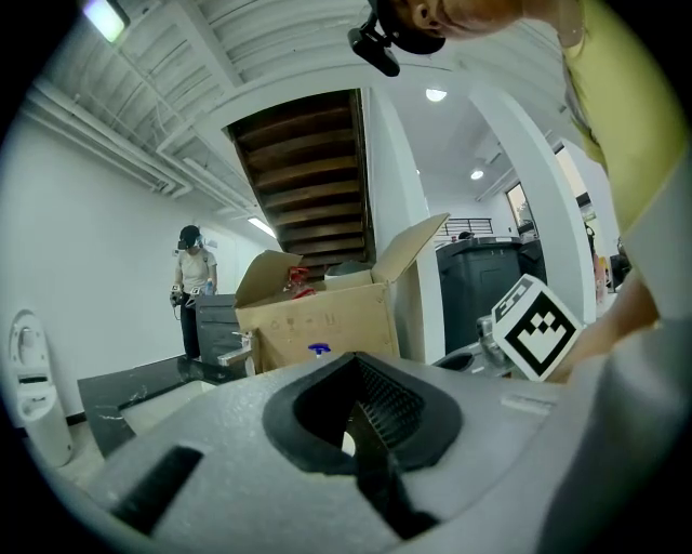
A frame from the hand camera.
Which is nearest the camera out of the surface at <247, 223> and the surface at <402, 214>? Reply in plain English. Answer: Going with the surface at <402, 214>.
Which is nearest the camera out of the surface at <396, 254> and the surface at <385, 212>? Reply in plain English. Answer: Going with the surface at <396, 254>.
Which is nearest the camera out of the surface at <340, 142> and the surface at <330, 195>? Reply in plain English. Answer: Going with the surface at <340, 142>.
